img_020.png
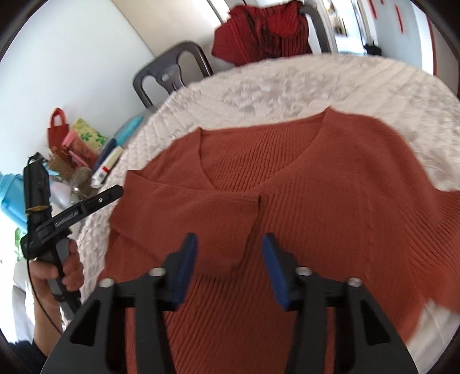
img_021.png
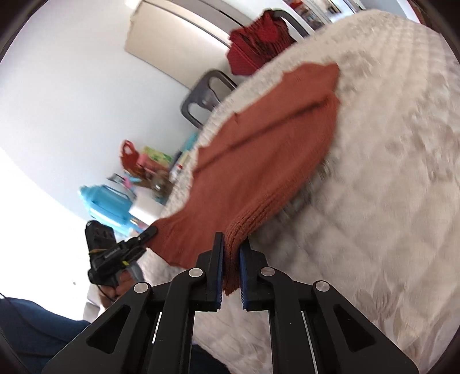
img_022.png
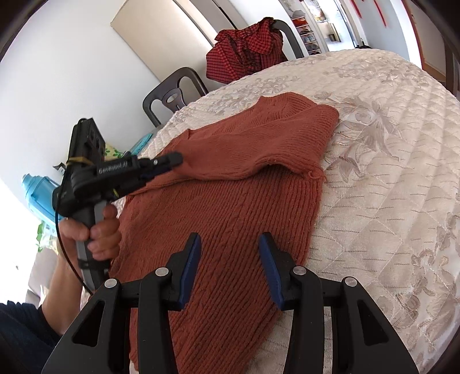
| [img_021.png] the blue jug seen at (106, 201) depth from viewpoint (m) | 0.566 |
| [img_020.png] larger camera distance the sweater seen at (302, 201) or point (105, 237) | point (105, 237) |
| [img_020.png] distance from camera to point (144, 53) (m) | 0.732 |
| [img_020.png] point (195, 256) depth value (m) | 0.099 |
